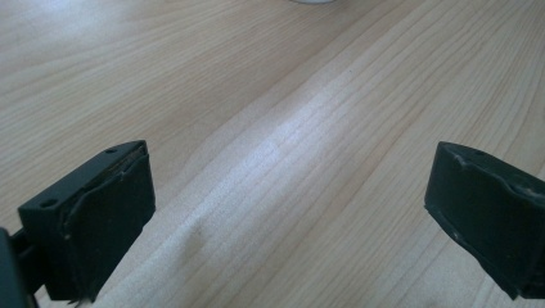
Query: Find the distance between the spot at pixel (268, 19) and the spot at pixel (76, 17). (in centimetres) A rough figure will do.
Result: About 13 centimetres.
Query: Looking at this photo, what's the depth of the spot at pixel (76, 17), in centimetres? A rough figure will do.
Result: About 18 centimetres.
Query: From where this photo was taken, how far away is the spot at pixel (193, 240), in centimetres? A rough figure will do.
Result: About 13 centimetres.
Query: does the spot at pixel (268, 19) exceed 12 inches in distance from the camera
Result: No.
